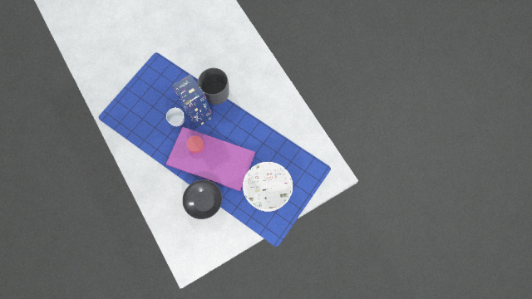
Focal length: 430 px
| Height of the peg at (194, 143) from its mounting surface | 0.02m |
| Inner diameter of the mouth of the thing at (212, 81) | 0.08m |
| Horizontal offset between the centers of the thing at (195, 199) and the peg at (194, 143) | 0.15m |
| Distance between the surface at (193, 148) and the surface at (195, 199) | 0.14m |
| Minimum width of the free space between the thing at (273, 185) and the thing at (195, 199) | 0.06m |
